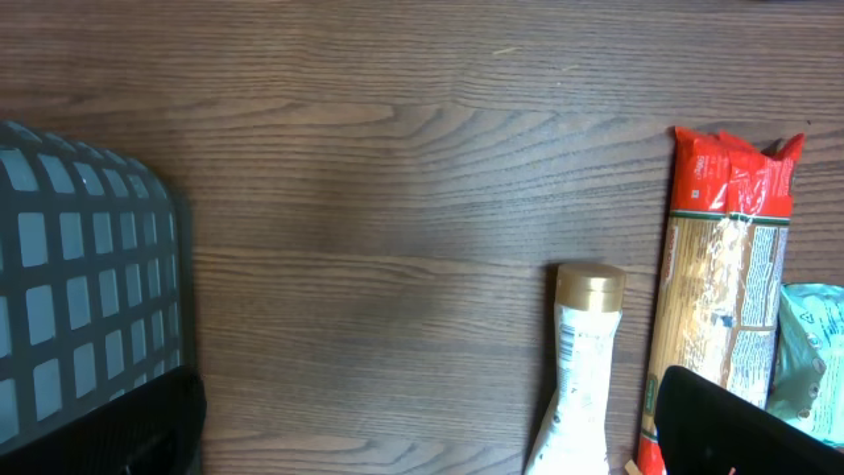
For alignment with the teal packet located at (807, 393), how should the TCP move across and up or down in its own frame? right by 29.2 cm, down by 17.6 cm
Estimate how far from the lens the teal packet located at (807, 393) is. ~32.2 cm
